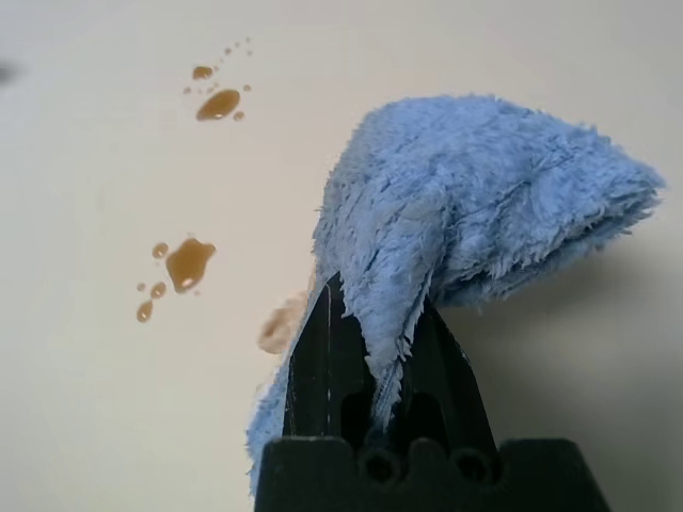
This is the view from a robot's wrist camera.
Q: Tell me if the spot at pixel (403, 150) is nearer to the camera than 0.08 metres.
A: no
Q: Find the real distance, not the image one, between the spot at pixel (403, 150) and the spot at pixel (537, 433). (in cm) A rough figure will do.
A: 12 centimetres
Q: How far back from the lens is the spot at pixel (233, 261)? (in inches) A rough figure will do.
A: 9 inches
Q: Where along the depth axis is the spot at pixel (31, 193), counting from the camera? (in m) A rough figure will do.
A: 0.30 metres
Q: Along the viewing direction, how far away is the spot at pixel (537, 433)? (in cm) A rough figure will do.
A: 16 centimetres
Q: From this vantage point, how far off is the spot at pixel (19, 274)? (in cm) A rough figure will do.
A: 27 centimetres
